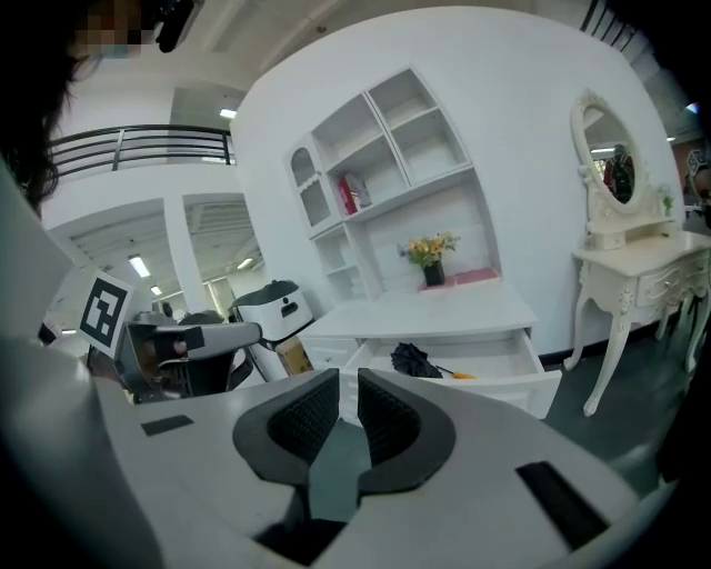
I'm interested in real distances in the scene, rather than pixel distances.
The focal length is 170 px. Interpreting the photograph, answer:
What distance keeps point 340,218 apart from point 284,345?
844 mm

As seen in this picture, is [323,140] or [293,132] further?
[293,132]

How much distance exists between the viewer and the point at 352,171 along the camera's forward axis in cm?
95.4

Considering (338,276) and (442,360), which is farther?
(338,276)

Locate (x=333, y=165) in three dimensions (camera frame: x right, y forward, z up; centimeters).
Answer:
(-12.0, 83.9, 67.9)

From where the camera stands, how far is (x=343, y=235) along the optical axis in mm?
1218

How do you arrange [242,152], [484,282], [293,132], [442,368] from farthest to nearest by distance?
[242,152] > [293,132] > [484,282] > [442,368]

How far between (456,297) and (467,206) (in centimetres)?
52.9

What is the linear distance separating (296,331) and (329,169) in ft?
3.85

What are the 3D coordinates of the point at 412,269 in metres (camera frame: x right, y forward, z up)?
(0.371, 1.041, 0.093)

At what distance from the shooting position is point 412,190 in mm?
720

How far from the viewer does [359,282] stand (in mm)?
1282

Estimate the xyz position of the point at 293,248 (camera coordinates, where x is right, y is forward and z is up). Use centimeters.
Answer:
(-57.8, 152.3, 33.8)

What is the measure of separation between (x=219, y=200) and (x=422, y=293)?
2.42 meters

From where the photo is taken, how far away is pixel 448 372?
456mm

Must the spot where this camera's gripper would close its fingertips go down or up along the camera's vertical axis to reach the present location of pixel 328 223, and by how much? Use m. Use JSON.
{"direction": "up", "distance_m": 0.413}

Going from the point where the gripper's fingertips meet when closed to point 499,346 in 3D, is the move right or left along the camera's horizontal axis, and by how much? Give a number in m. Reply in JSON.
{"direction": "right", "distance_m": 0.503}

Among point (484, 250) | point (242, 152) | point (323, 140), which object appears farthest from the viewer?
point (242, 152)

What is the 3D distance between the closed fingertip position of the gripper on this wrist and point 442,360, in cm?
55.8

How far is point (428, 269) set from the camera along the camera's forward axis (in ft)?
2.72

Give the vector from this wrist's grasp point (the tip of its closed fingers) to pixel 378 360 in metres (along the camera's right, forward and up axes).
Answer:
(0.102, 0.538, -0.259)

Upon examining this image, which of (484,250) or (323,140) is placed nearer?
(484,250)

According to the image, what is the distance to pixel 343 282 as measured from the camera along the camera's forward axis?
124.4 cm

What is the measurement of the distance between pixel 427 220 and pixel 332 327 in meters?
0.80

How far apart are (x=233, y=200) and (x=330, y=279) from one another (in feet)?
6.06

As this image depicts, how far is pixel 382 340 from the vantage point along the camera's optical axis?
0.73m

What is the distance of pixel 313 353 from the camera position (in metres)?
0.85
